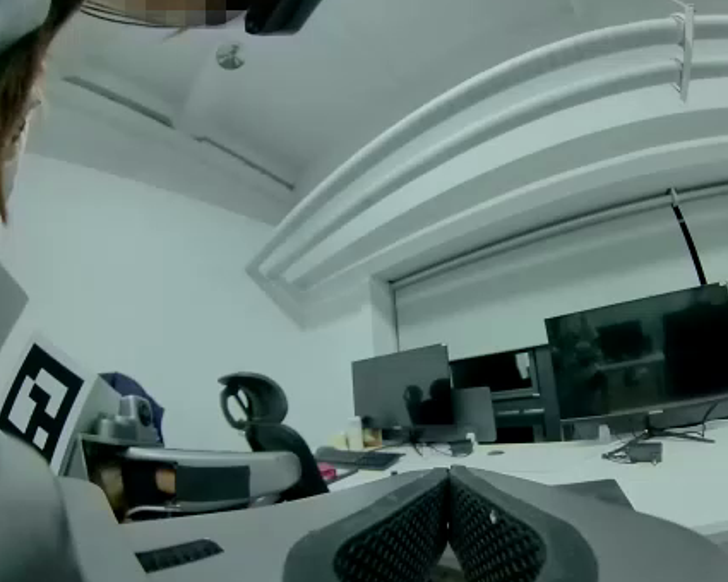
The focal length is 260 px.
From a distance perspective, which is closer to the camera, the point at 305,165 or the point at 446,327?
the point at 446,327

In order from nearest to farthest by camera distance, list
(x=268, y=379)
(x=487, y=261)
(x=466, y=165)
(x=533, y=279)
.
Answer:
1. (x=268, y=379)
2. (x=533, y=279)
3. (x=466, y=165)
4. (x=487, y=261)

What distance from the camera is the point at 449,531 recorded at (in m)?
0.07

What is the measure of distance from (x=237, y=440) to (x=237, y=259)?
1301mm

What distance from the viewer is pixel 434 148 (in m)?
1.09

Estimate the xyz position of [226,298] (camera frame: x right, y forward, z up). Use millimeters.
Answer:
(-998, 1913, -28)

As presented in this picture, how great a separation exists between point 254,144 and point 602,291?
304.5 cm

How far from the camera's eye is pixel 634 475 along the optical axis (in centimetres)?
26.4

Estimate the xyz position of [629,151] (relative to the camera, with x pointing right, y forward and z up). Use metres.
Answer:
(1.091, 0.726, 0.727)

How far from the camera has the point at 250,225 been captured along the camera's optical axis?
7.373ft

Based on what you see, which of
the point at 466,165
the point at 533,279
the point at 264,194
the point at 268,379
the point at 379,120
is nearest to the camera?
the point at 268,379

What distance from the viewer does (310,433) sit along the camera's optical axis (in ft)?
6.09

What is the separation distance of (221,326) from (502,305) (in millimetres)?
1825

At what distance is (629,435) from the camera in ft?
1.47

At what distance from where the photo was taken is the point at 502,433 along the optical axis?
108.1cm

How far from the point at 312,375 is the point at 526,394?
1551mm

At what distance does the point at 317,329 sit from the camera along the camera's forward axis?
6.726 feet

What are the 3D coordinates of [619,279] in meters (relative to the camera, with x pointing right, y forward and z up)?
(1.097, 0.789, 0.113)

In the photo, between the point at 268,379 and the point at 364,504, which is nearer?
the point at 364,504

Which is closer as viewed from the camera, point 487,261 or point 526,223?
point 526,223

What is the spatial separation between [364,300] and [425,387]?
814mm

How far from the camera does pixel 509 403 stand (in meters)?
1.09

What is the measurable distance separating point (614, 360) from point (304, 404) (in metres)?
1.99
